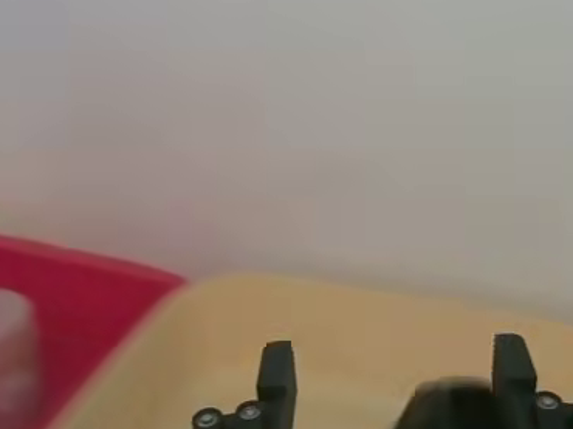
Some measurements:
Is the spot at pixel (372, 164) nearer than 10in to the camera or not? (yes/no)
No
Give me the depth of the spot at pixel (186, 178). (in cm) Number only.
47.2
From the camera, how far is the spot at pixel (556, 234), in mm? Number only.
406
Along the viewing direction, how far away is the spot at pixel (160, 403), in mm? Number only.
386
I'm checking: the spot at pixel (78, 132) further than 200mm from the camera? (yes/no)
Yes
